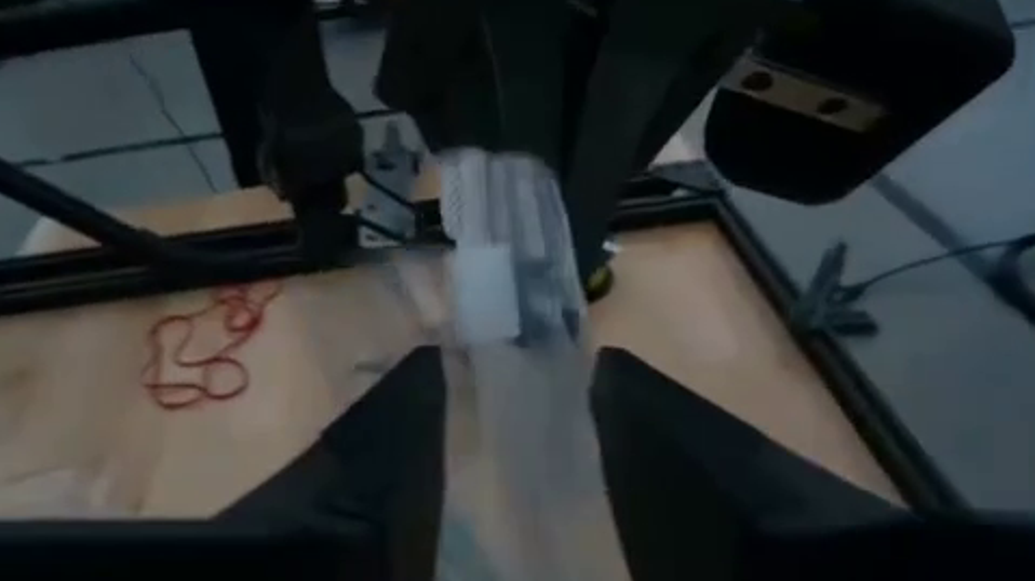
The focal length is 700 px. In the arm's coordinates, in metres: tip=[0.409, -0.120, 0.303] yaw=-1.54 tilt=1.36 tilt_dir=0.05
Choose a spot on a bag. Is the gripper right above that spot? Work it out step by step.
Bag: pixel (504, 301)
Where the gripper would land: (515, 400)
Offset right in the image ≈ -0.001 m
Offset up in the image ≈ 0.012 m
Image right, in the arm's axes = (cos(yaw), sin(yaw)) = (cos(-1.54), sin(-1.54)) = (0.031, -1.000)
Image up, in the arm's axes = (-sin(yaw), cos(yaw)) = (1.000, 0.031)
Move = offset right * image right + offset up * image up = -0.001 * (0.031, -1.000) + 0.012 * (1.000, 0.031) = (0.012, 0.001) m
Target = tip + move = (0.409, -0.120) + (0.012, 0.001) = (0.421, -0.119) m
Length of the move = sqrt(0.012^2 + 0.001^2) = 0.012 m
Lined up (within 0.02 m)? 0.012 < 0.02, so yes
